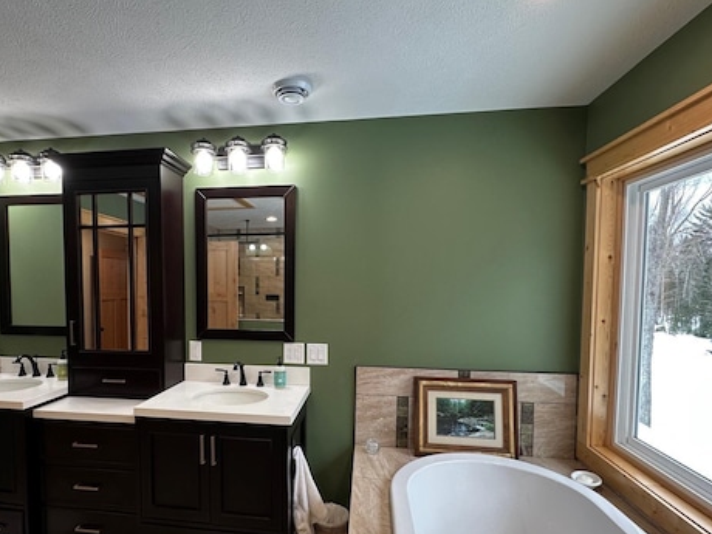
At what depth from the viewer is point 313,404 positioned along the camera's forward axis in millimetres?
2212

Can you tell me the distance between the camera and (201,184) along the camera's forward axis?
7.54ft

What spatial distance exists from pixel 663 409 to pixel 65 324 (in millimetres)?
3195

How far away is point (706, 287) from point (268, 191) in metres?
2.00

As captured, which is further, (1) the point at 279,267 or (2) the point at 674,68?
(1) the point at 279,267

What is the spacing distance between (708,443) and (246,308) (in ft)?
6.94

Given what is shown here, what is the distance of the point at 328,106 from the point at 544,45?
96 cm

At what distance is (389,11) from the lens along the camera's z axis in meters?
1.45

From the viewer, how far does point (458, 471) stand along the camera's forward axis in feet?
6.14

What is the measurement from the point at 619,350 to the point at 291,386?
5.56ft

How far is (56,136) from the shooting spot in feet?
7.65

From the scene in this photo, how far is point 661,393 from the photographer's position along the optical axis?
183 centimetres

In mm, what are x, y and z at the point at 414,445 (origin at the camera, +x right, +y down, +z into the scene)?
(310, 1004, 2132)

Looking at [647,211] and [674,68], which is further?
[647,211]

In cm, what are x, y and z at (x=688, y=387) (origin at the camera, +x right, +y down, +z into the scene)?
(130, 50, 169)

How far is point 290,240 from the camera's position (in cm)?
226

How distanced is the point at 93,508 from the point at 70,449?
1.06ft

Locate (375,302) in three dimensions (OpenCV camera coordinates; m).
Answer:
(0.09, 0.22, 2.26)

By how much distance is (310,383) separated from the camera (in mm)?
2223

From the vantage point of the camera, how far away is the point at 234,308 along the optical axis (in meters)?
2.24
